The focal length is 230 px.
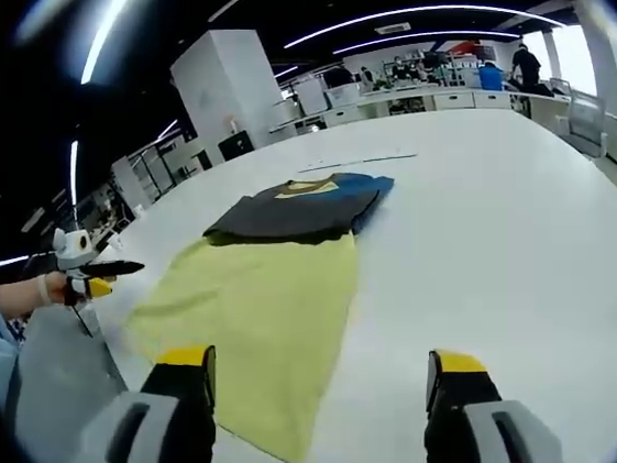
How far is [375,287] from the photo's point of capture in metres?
0.19

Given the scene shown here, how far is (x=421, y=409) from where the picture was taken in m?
0.10

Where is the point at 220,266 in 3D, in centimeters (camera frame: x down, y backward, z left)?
(5.0, -31.3, 12.6)

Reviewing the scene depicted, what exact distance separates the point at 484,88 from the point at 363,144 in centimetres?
221.4

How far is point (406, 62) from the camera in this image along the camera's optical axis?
13.379ft

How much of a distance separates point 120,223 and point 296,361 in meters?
5.66

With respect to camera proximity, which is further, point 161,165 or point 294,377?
point 161,165

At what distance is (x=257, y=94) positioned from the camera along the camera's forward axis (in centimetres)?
268.7

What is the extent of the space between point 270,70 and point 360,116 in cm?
181.6

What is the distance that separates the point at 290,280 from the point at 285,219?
132mm

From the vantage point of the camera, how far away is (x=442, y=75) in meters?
3.80

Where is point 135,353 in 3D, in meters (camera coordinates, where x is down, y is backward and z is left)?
(0.161, -0.217, 0.237)

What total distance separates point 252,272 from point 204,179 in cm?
109.0

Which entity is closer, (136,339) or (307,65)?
(136,339)

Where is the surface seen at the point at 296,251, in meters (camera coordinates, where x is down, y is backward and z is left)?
(0.024, -0.277, 0.014)

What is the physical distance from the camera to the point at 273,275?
255mm

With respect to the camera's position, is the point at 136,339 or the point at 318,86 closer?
the point at 136,339

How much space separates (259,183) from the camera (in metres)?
0.62

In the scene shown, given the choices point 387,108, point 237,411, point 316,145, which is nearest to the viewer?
point 237,411

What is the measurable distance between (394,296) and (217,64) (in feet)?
10.65

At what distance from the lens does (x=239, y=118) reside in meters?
2.58

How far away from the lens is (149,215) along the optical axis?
3.659ft

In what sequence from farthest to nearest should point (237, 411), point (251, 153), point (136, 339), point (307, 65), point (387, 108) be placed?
point (307, 65)
point (387, 108)
point (251, 153)
point (136, 339)
point (237, 411)
